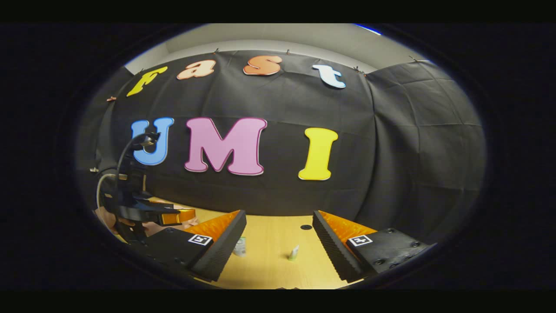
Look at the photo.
Question: Need to know if the point at (214, 211) is further from the camera than the point at (316, 246).
[A] No
[B] Yes
Answer: B

Question: From this vantage point, how far off is the point at (293, 98)?
[A] 52.1 cm
[B] 25.1 cm
[C] 108.3 cm
[D] 225.0 cm
Answer: A

Question: I want to know how far the point at (230, 183) is from the camera.
[A] 32.9 cm
[B] 101.0 cm
[C] 176.9 cm
[D] 57.7 cm
Answer: D

Question: The point at (246, 93) — depth?
[A] 48.7 cm
[B] 69.2 cm
Answer: A

Question: For the log: distance between the point at (246, 93) and the point at (214, 211)?
[A] 35.8 cm
[B] 50.9 cm
[C] 72.2 cm
[D] 25.2 cm
Answer: C

Question: How much distance separates the camera from the point at (299, 151)?
[A] 57.8 cm
[B] 34.3 cm
Answer: A

